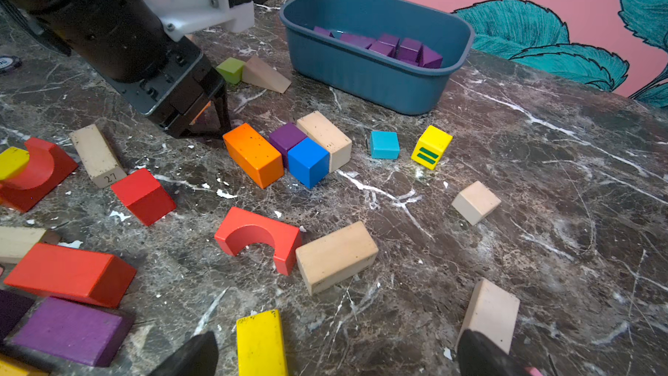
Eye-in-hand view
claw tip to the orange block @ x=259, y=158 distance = 186 mm.
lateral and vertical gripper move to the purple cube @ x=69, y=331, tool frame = 177 mm to the left, 55 mm down.
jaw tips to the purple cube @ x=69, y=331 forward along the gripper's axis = 49 mm.
